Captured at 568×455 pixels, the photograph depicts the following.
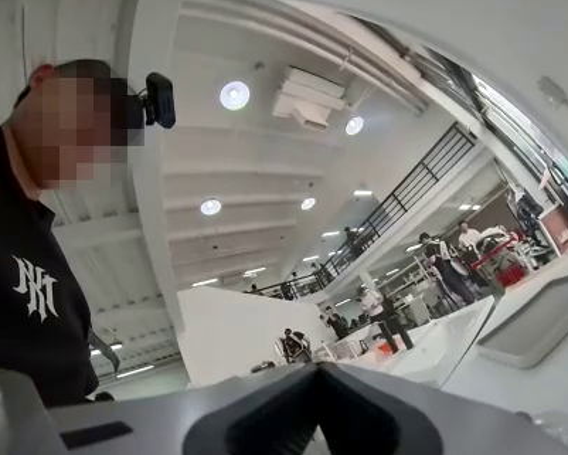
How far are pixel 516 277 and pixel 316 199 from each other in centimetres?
602.6

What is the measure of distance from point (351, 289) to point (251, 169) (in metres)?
4.744

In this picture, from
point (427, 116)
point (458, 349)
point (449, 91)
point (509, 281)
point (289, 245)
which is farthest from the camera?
point (289, 245)

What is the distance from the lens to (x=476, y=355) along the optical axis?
40.5cm

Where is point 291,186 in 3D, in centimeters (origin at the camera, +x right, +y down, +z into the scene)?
(19.9, -123.4, 642.1)

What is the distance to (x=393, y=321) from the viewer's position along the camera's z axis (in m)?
0.968

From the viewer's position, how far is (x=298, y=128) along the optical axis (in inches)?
201.07

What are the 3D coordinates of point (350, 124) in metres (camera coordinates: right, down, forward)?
(1.662, -2.766, 5.248)

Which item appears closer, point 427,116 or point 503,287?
point 503,287

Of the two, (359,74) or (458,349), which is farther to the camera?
(359,74)

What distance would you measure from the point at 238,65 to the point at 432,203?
5362 millimetres

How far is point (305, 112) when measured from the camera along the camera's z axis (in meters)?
4.482

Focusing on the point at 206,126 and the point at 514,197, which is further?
the point at 206,126

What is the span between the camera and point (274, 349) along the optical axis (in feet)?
14.660

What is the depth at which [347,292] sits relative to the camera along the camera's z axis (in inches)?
259.08

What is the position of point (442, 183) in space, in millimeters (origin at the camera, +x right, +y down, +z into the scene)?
(3912, -1236, 4479)

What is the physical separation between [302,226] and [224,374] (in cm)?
515.2

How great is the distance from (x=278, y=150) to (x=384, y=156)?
295.8cm

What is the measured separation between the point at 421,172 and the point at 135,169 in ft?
19.625

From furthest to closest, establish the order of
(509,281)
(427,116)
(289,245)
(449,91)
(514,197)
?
(289,245) → (427,116) → (449,91) → (514,197) → (509,281)

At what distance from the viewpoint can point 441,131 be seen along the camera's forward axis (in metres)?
4.439

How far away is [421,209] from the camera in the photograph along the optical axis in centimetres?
495.8

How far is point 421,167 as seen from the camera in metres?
4.964
